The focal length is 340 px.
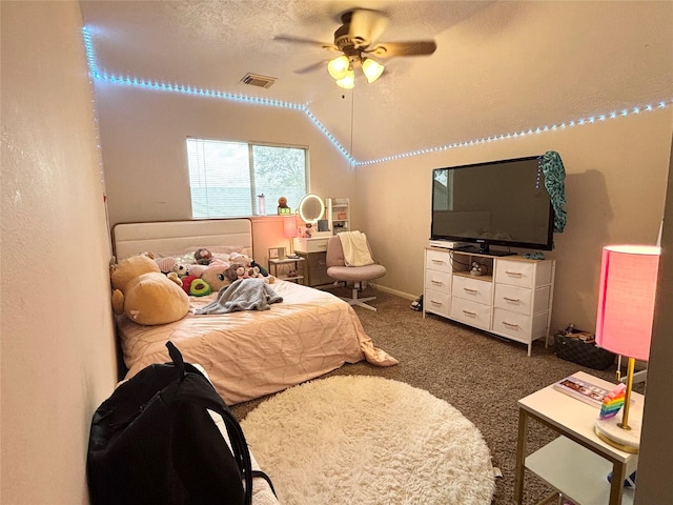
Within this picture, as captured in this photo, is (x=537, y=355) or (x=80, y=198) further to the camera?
(x=537, y=355)

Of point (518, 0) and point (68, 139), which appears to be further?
point (518, 0)

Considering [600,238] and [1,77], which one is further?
[600,238]

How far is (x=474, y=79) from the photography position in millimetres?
2900

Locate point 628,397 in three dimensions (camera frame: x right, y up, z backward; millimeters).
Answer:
(982, -486, -1150)

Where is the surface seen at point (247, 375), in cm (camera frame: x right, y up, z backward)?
(-59, -81, -226)

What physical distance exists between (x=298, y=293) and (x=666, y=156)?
9.42 ft

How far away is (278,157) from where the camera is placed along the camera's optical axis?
465 cm

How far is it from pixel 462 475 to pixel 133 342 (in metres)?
1.95

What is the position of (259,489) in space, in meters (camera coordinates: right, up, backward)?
(-0.22, -0.67, -0.96)

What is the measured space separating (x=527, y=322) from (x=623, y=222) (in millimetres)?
1053

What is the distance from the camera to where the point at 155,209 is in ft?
12.6

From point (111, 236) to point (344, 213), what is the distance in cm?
292

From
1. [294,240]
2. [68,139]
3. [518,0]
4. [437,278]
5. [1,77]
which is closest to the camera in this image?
[1,77]

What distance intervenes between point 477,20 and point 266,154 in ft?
9.58

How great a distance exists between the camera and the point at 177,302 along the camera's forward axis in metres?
2.32

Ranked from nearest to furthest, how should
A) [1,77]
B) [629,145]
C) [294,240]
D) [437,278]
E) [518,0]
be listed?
1. [1,77]
2. [518,0]
3. [629,145]
4. [437,278]
5. [294,240]

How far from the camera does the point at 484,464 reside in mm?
1661

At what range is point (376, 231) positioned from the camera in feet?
16.9

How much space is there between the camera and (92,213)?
1640mm

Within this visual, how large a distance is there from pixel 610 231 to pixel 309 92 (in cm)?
330

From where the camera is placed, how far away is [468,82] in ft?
9.71

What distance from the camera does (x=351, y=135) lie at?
468cm
